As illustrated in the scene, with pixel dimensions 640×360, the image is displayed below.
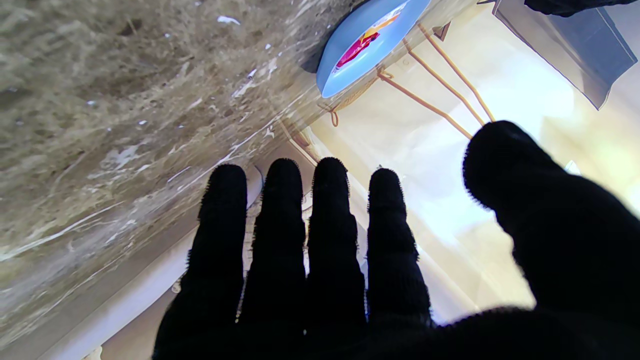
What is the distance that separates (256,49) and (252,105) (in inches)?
3.17

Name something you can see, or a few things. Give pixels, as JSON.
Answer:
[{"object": "blue dish", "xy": [349, 64]}]

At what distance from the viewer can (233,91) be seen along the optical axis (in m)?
0.203

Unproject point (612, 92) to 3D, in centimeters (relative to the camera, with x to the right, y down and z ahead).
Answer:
(73.5, -21.4, 67.3)

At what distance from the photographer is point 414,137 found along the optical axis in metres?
0.579

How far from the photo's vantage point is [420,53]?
0.634 meters

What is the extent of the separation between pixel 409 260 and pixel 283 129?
361 mm

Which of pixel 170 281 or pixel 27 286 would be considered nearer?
pixel 27 286

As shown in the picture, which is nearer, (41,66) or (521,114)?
(41,66)

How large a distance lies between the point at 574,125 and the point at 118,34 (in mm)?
860

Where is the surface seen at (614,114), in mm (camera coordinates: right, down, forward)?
(721, -153, 655)

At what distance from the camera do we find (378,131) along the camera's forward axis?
57.6 centimetres

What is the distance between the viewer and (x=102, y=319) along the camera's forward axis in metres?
0.431

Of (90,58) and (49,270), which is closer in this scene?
(90,58)

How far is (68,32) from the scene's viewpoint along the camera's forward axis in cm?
8.9

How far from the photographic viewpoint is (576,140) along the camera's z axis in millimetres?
624

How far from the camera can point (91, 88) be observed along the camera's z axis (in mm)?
114

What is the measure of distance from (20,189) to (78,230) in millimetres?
109
